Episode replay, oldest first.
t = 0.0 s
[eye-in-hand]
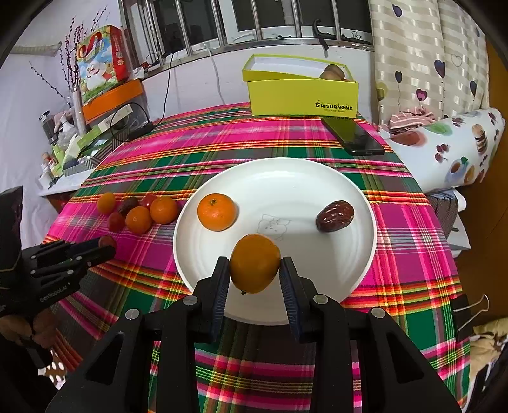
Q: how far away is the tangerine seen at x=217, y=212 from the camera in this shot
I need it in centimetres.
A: About 18.8 cm.
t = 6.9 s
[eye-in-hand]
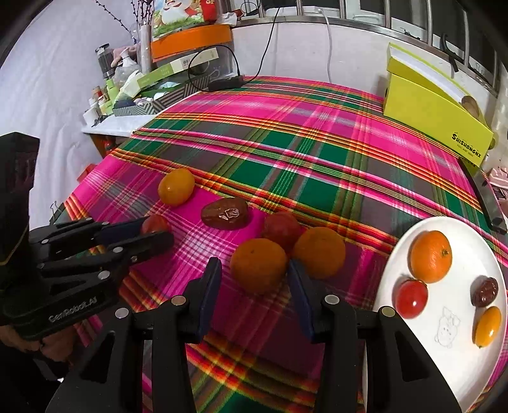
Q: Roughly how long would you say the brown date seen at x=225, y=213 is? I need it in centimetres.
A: About 4.1 cm.
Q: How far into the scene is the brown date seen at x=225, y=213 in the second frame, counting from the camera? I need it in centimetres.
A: About 15.0 cm.
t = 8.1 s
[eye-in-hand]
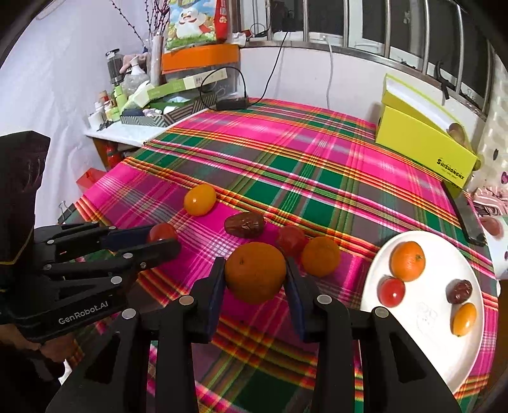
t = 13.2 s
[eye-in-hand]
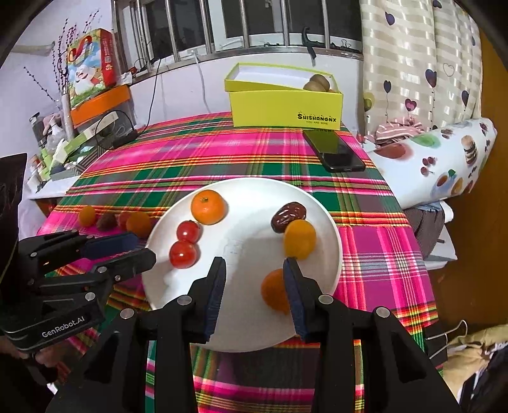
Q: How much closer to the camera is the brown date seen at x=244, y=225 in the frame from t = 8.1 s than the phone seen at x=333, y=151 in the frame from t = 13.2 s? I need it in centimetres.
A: 13.0 cm.
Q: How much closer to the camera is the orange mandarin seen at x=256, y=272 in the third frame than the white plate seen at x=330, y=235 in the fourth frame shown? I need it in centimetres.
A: 7.8 cm.
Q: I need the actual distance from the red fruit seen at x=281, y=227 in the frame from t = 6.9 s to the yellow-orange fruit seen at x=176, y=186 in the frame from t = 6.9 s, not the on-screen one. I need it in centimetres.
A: About 10.3 cm.
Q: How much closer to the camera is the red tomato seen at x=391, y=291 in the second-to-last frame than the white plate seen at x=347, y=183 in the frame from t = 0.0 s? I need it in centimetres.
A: 6.6 cm.
